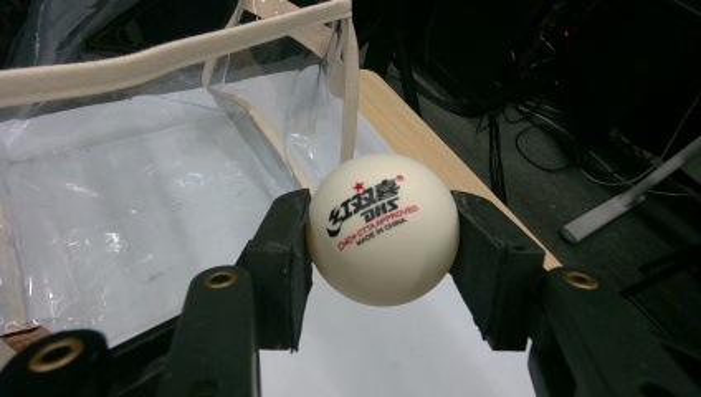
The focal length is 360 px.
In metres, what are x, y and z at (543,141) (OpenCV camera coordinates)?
(0.848, -0.252, 1.559)

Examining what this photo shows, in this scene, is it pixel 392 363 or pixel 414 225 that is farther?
pixel 392 363

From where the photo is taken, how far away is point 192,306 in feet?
0.205

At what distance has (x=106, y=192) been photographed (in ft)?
1.083

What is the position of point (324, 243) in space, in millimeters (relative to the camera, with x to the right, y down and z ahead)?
(-6, 11, 90)

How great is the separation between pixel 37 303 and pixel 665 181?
1816mm

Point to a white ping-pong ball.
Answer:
(381,229)

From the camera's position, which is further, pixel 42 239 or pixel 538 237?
pixel 538 237

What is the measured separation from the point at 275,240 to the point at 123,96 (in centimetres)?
41.9

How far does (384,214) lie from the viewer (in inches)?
3.34

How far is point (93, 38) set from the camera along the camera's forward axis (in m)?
0.298

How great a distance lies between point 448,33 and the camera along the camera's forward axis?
149.4 centimetres

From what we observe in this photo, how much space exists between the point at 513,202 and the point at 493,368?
3.727ft

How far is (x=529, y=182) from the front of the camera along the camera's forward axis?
54.62 inches

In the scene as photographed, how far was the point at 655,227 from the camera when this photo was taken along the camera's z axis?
53.47 inches

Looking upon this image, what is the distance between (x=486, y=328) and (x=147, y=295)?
28.0 centimetres

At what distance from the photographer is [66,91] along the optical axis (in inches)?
4.54

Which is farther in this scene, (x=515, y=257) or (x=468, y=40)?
(x=468, y=40)
